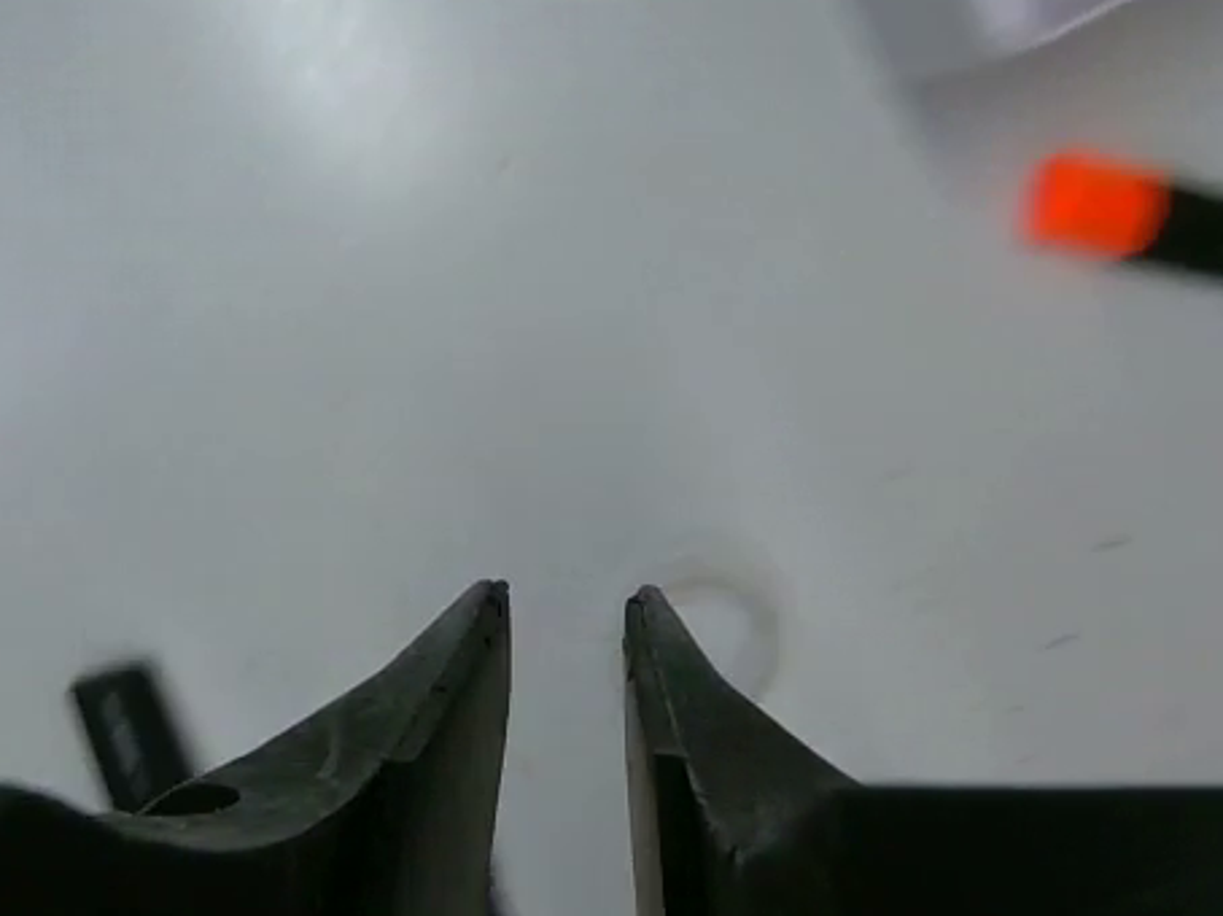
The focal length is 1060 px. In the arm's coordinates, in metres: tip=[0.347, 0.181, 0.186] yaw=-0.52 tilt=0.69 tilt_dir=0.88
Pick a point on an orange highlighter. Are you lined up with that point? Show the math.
Orange highlighter: pixel (1095, 206)
Going straight down, the gripper lands at: (510, 420)
Gap right in the image ≈ 0.175 m
Gap up in the image ≈ 0.065 m
Image right, in the arm's axes = (cos(yaw), sin(yaw)) = (cos(-0.52), sin(-0.52)) = (0.868, -0.497)
Image up, in the arm's axes = (-sin(yaw), cos(yaw)) = (0.497, 0.868)
Move = gap right × image right + gap up × image up = 0.175 × (0.868, -0.497) + 0.065 × (0.497, 0.868) = (0.184, -0.031) m
Goal = tip + move = (0.347, 0.181) + (0.184, -0.031) = (0.531, 0.150) m
Length of the move = √(0.184² + (-0.031)²) = 0.187 m
Lined up (within 0.02 m)? 0.187 ≥ 0.02, so no
